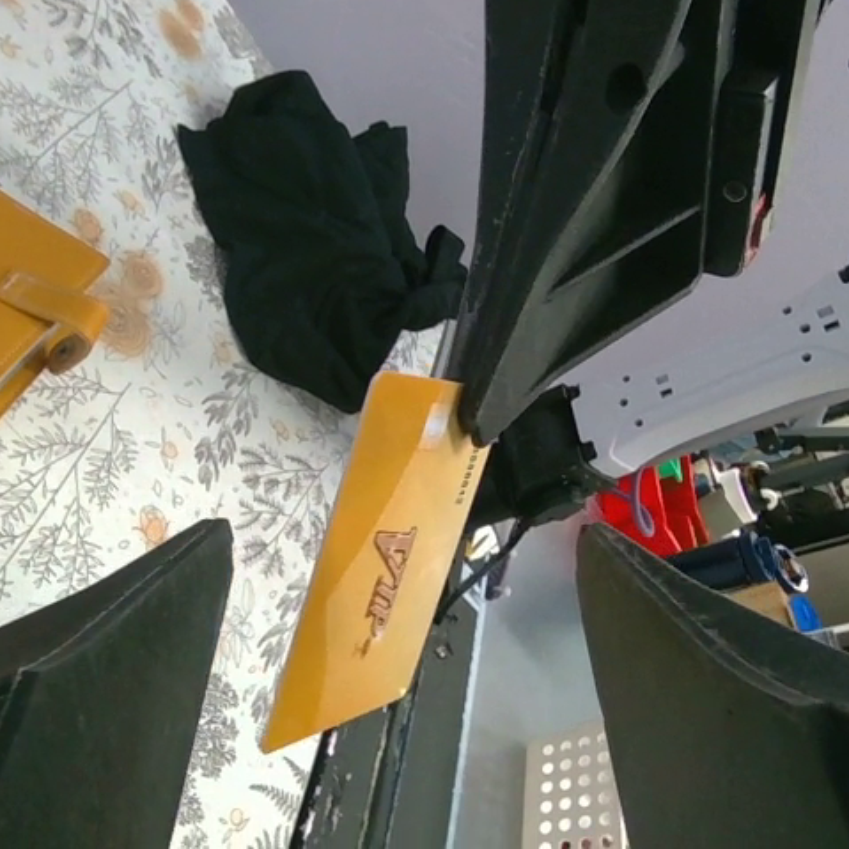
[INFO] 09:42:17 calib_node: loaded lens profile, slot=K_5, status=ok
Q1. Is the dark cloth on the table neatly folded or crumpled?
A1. The dark cloth is crumpled in a loose heap.

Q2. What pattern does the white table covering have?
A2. Leafy sprigs and flowers

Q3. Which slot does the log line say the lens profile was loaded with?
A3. Slot K_5

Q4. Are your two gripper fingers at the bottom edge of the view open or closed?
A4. My gripper is open, with a wide gap between its fingers.

